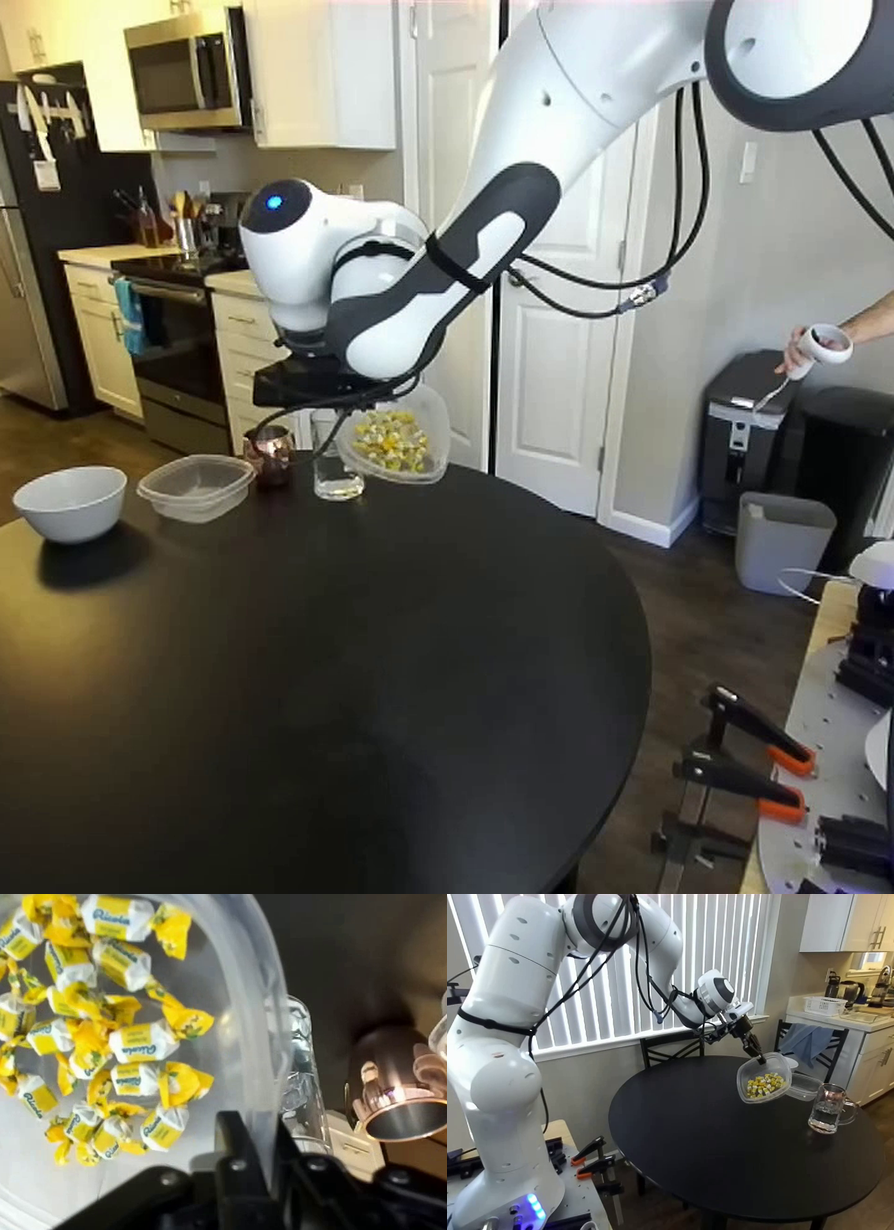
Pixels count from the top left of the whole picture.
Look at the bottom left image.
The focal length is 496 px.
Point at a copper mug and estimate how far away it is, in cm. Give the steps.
Pixel: (403, 1087)
Endpoints: (380, 1027), (415, 1139)
Apparent size = √((415 − 380)² + (1139 − 1027)²) = 117 px
True size ≈ 12.0 cm
Distance = focal length × true size ÷ apparent size = 496 × 12.0 ÷ 117 = 50.9 cm
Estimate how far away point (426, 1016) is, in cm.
50.3
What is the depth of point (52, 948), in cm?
19.2
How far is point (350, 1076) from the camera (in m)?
0.533
